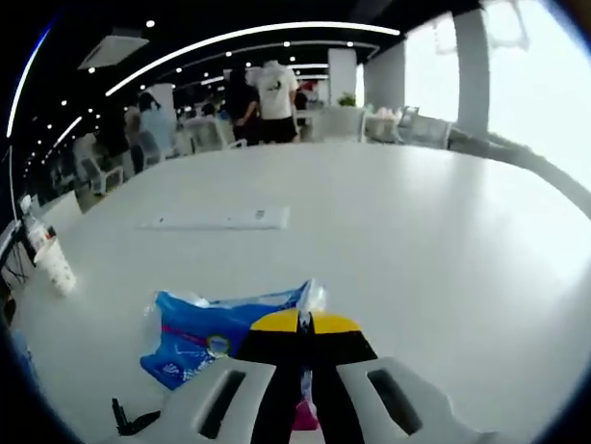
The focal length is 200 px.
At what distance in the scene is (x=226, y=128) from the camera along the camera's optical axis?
1.964 m

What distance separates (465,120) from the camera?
1621mm

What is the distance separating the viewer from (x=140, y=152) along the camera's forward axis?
1.922 m

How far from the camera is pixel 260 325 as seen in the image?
3.39 inches

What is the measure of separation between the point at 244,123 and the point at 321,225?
2274 millimetres

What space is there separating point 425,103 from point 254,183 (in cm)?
356.0

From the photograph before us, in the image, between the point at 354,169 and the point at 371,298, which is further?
the point at 354,169

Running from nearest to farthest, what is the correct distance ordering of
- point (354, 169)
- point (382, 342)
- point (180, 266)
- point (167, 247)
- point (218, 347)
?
point (218, 347) < point (382, 342) < point (180, 266) < point (167, 247) < point (354, 169)

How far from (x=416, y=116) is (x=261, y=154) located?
2.158 meters

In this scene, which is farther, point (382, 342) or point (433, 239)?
point (433, 239)

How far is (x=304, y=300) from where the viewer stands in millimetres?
120

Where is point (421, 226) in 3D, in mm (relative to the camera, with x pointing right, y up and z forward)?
(180, -7, 254)

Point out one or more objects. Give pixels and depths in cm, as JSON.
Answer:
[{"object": "blue packet", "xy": [210, 326], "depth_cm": 11.2}, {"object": "white table", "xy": [424, 254], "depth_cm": 20.5}]

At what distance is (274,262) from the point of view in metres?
0.221

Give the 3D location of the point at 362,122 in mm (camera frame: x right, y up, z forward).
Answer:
(623, 939, 1693)

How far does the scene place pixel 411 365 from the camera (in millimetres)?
106

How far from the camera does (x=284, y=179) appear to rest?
1.431ft

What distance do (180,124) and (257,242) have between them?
10.825ft
